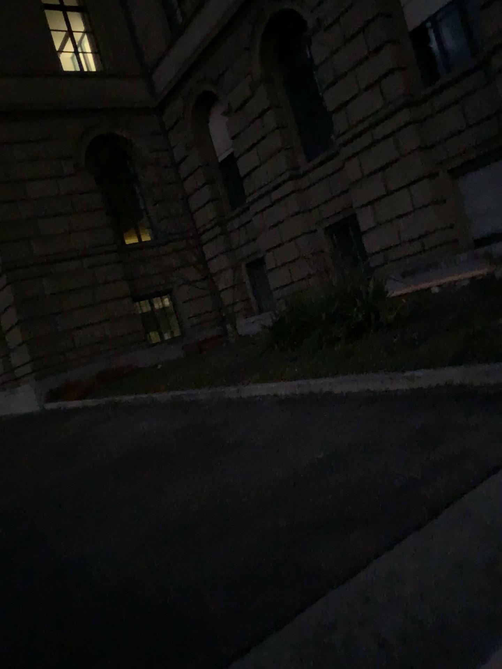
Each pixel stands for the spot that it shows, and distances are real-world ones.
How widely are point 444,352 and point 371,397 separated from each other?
0.68 m

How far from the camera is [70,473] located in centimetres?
479

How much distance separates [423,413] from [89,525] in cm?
214

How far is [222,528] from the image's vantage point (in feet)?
8.38

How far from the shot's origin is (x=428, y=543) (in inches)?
73.3

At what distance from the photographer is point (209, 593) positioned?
196 cm

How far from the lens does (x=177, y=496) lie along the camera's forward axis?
3260mm

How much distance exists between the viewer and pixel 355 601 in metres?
1.65

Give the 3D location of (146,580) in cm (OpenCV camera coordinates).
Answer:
(-41, 102, 223)

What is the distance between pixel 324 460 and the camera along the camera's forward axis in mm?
3139

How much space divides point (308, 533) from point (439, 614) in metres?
0.79

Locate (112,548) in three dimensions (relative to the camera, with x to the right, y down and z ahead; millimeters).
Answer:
(-669, 1081, 2701)

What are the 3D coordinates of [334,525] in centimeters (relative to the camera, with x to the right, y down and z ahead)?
(34, 79, 222)

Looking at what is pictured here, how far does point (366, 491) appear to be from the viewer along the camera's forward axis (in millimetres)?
2486

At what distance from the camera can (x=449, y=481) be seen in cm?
231
